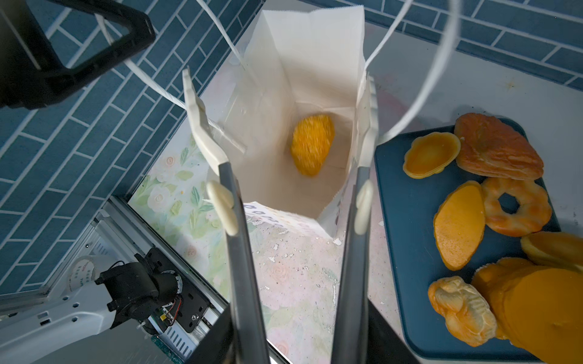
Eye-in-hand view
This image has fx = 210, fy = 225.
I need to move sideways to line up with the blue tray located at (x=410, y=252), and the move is 21.6 cm to the right.
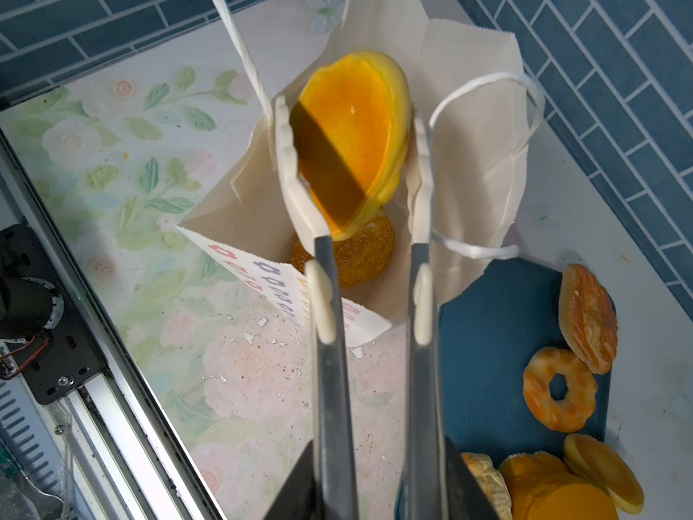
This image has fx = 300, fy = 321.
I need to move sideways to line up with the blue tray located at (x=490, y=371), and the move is 16.7 cm to the right.
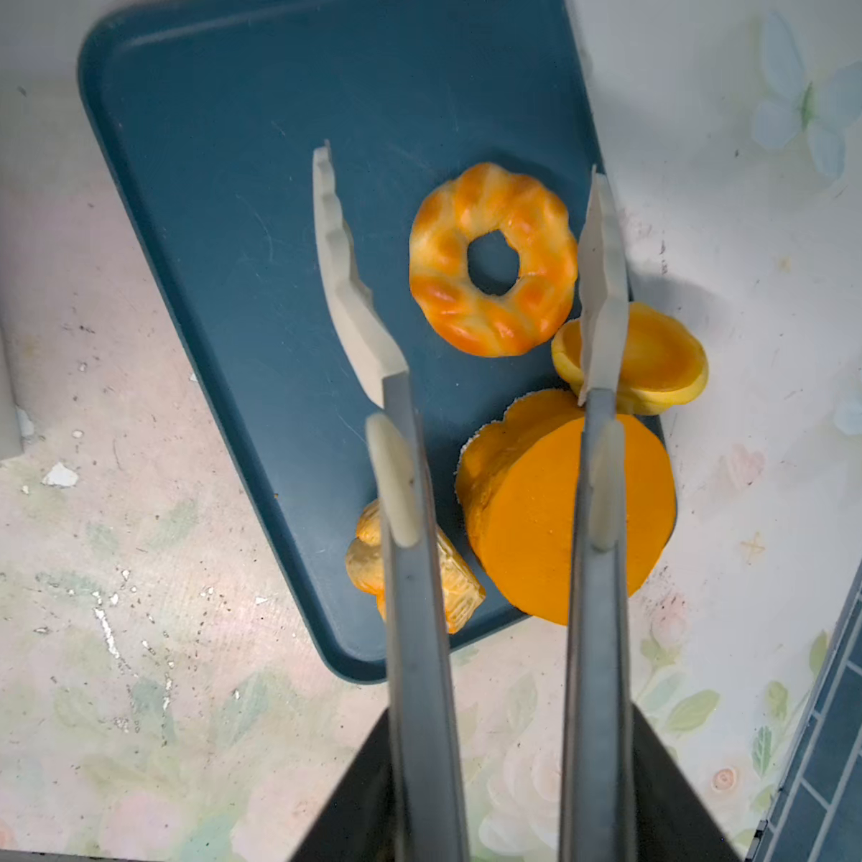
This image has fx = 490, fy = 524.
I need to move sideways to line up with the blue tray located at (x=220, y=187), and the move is 15.7 cm to the left.
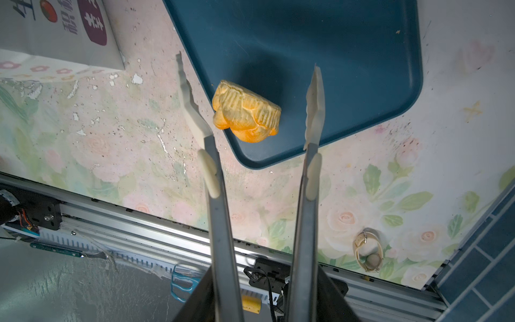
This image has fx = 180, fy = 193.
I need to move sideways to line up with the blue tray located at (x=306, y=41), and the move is 6.1 cm to the right.
